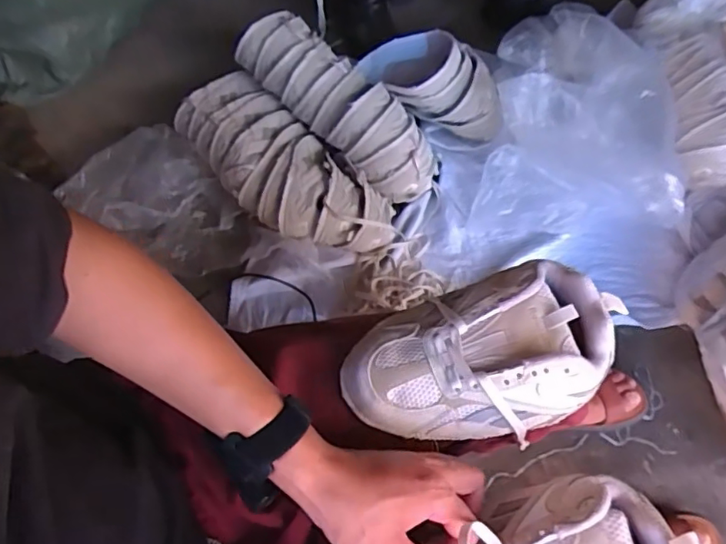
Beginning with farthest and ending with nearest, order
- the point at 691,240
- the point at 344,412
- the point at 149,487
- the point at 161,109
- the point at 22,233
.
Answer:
1. the point at 161,109
2. the point at 691,240
3. the point at 344,412
4. the point at 149,487
5. the point at 22,233

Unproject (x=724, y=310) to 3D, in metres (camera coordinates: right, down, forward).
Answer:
(0.523, 0.056, 0.806)

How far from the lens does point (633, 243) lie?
0.99 metres

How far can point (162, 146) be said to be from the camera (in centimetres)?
103.1

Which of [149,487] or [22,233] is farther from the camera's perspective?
[149,487]

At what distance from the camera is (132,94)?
1.11 metres

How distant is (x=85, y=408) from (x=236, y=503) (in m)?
0.14

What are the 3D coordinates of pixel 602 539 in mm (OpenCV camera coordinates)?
(161, 180, 375)

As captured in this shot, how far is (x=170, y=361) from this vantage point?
349 millimetres

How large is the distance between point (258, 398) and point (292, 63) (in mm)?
749

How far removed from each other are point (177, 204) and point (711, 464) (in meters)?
0.97

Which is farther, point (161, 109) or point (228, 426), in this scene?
point (161, 109)

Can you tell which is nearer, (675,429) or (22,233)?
(22,233)

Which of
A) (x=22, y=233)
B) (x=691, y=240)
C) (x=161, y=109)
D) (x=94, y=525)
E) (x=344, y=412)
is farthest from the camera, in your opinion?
(x=161, y=109)

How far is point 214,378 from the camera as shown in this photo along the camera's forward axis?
1.165ft

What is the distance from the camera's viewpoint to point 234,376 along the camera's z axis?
0.36 meters

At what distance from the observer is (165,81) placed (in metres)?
1.10

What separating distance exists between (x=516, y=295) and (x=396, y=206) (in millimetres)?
583

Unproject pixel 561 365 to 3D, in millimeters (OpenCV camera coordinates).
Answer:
(144, 68, 405)

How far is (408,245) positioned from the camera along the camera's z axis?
3.232 feet

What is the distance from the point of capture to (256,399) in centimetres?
36.2

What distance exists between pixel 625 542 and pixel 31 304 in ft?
1.33

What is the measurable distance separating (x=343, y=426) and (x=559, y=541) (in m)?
0.17
